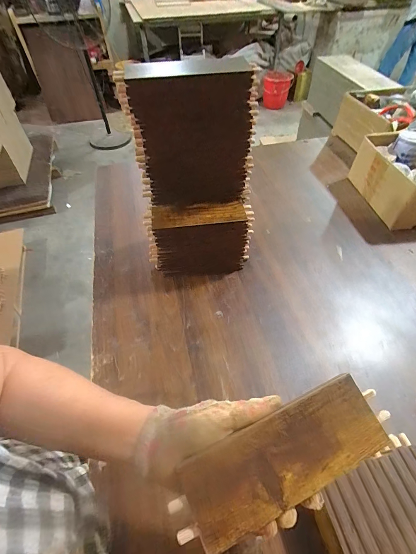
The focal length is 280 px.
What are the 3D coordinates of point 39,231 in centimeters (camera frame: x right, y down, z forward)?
(-110.8, -30.0, 182.8)

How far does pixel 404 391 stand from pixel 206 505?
0.39m

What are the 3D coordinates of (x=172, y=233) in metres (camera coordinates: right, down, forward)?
(-0.065, -0.080, 0.509)

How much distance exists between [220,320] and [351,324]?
24.7 centimetres

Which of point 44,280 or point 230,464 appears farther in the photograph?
point 44,280

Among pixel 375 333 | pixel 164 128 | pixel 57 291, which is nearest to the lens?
pixel 164 128

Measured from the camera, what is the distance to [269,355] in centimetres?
49.2

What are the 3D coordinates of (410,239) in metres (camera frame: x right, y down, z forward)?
(0.477, -0.088, 0.643)

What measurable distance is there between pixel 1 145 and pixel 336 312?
2.09 m

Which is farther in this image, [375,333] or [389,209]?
[389,209]

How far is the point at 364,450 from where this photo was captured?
23.4 cm

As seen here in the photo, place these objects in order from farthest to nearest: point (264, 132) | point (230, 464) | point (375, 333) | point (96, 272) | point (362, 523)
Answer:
point (264, 132), point (96, 272), point (375, 333), point (362, 523), point (230, 464)

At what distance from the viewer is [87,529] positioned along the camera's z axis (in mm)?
305

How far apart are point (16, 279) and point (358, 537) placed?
1695 millimetres

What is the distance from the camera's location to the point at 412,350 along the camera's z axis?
1.574 ft

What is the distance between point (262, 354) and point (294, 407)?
24.8cm

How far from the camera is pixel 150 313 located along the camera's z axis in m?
0.55

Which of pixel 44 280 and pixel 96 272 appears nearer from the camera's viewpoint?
pixel 96 272

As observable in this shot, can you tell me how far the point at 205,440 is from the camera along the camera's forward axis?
236 mm

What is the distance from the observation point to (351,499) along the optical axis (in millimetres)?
302

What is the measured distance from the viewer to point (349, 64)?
166.8 cm

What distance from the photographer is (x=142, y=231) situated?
2.078 feet

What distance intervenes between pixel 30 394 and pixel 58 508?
0.11 metres
